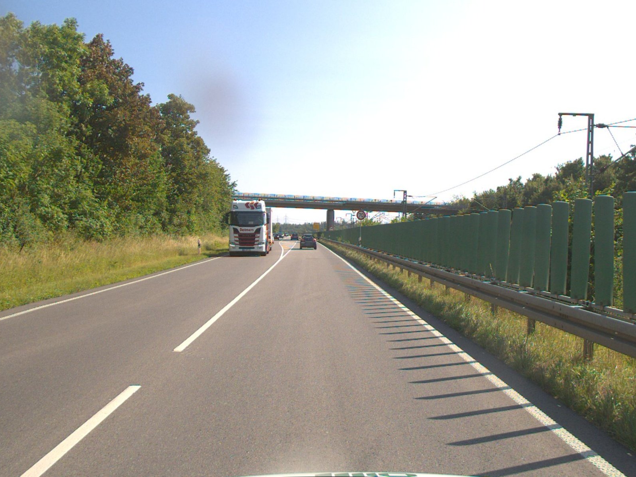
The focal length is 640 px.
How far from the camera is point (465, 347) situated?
28.7 ft

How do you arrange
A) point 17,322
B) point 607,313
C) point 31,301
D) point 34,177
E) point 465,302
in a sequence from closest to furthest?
1. point 607,313
2. point 17,322
3. point 465,302
4. point 31,301
5. point 34,177

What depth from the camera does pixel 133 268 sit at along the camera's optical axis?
26.5 m

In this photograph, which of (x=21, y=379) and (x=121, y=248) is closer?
(x=21, y=379)

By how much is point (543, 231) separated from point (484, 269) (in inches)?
131

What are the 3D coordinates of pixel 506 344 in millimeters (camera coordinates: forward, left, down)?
(8539, -2523, 1349)

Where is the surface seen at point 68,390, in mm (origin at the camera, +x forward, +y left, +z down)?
(6291, 2424, 1403)

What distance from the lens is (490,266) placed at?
38.9 ft

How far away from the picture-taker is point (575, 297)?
26.5ft

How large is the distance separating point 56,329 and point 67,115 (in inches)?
714

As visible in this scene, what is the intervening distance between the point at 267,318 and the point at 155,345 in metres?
2.99

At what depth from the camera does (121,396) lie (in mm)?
6016

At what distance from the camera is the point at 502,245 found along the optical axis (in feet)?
36.9

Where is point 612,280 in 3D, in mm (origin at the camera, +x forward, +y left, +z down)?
(7215, -3338, 460)

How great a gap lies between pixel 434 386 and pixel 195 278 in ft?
53.5

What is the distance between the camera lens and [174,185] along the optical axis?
48.0 meters

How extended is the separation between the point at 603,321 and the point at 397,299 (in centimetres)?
872

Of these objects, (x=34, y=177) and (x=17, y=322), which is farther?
(x=34, y=177)

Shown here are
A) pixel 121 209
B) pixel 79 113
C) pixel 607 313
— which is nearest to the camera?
pixel 607 313

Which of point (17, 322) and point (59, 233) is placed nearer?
point (17, 322)

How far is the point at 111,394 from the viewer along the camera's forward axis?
6.17m

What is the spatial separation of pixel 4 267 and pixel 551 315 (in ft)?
50.3

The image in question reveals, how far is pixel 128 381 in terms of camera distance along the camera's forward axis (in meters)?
6.69
